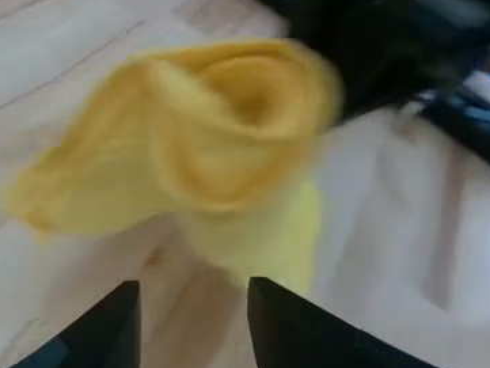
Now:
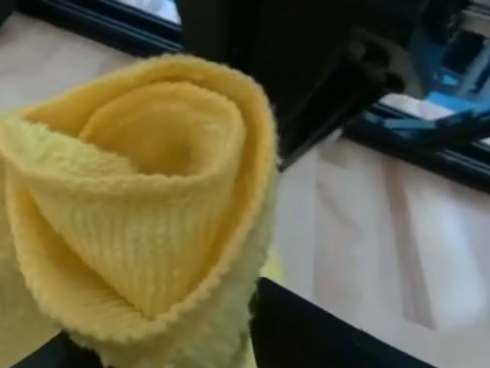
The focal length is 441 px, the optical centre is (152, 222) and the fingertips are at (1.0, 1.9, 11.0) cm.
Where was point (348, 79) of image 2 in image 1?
[403, 70]
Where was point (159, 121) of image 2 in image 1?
[251, 81]
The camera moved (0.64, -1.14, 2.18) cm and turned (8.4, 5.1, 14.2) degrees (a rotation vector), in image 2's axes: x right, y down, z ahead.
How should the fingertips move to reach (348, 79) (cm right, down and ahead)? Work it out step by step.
Same point in image 1: (403, 70)
Lens distortion: too large to triangulate
Estimated depth ≈ 11.7 cm
Right of the camera = (x - centre x) × depth / focal length = (348 - 152) × 11.7 / 441 = 5.2 cm
Down from the camera = (y - centre y) × depth / focal length = (79 - 222) × 11.7 / 441 = -3.8 cm
Offset = (right, down, depth) - fingertips = (5.2, -3.8, 11.7) - (1.0, 1.9, 11.0) = (4.2, -5.7, 0.7) cm
Is that point where the fingertips would close? no
